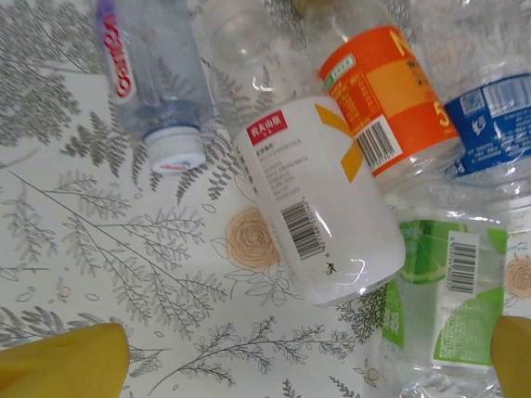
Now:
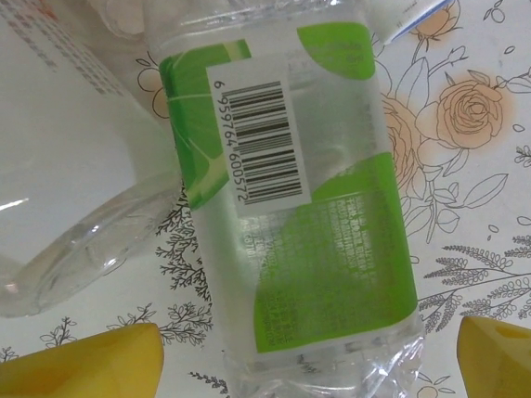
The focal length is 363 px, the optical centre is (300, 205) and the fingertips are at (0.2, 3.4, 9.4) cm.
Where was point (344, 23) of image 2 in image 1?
[502, 231]
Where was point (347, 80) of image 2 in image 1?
[499, 254]
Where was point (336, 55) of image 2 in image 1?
[497, 242]
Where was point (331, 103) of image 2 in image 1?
[491, 261]
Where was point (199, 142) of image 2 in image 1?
[436, 257]
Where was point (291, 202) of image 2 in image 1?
[467, 295]
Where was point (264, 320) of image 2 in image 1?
[440, 344]
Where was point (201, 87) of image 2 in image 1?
[444, 237]
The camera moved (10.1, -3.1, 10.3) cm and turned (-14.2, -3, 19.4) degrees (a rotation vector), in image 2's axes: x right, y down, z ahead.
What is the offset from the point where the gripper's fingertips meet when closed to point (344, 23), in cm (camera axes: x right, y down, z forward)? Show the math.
Same point in image 1: (502, 231)
Lens distortion: small
Without the rotation = (502, 231) rotated by (14.2, 3, -19.4) degrees = (517, 64)
Disparity in x = 517 - 344 = 173 px
Pixels from centre = 517 - 300 = 217 px
Depth = (focal length · move right - pixels from centre · move ahead) / disparity = (363 · 10.1 - 217 · 10.3) / 173 = (3666.3 - 2235.1) / 173 = 1431.2 / 173 = 8.3 cm
Right of the camera = (x - centre x) · depth / focal length = (344 - 300) · 8.3 / 363 = 1.0 cm
Down from the camera = (y - centre y) · depth / focal length = (23 - 205) · 8.3 / 363 = -4.2 cm
Offset = (right, down, depth) - fingertips = (1.0, -4.2, 8.3) - (0.2, 3.4, 9.4) = (0.8, -7.6, -1.1) cm
Between the fingers? no
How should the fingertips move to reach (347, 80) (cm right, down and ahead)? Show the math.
Same point in image 1: (499, 254)
Lens distortion: small
Without the rotation = (499, 254) rotated by (14.2, 3, -19.4) degrees = (518, 89)
Disparity in x = 518 - 347 = 171 px
Pixels from centre = 518 - 300 = 218 px
Depth = (focal length · move right - pixels from centre · move ahead) / disparity = (363 · 10.1 - 218 · 10.3) / 171 = (3666.3 - 2245.4) / 171 = 1420.9 / 171 = 8.3 cm
Right of the camera = (x - centre x) · depth / focal length = (347 - 300) · 8.3 / 363 = 1.1 cm
Down from the camera = (y - centre y) · depth / focal length = (80 - 205) · 8.3 / 363 = -2.9 cm
Offset = (right, down, depth) - fingertips = (1.1, -2.9, 8.3) - (0.2, 3.4, 9.4) = (0.9, -6.3, -1.1) cm
Between the fingers? no
